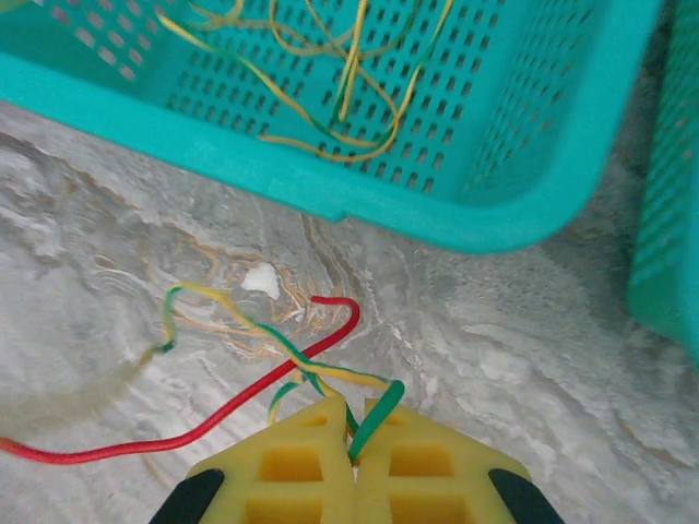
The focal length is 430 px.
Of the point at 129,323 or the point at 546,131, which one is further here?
the point at 129,323

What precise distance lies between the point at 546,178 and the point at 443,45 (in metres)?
0.160

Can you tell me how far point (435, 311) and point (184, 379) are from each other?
13.7cm

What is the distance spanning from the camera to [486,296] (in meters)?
0.219

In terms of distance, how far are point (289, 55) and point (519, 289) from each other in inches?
7.32

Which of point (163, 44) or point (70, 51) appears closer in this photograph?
point (70, 51)

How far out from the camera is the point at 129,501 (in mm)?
217

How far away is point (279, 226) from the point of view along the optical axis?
0.777 feet

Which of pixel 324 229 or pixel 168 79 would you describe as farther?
pixel 168 79

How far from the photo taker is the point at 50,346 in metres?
0.236

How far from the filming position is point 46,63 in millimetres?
198

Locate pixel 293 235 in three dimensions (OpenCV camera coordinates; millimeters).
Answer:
(-32, -15, 235)

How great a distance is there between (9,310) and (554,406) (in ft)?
0.987

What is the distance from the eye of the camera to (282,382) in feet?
0.723

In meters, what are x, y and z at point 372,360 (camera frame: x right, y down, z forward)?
(0.011, 0.050, 0.219)

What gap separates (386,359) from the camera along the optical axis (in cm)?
21.8

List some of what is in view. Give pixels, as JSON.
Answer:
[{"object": "yellow-green cable", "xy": [274, 341]}]

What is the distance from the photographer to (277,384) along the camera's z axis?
0.723 ft
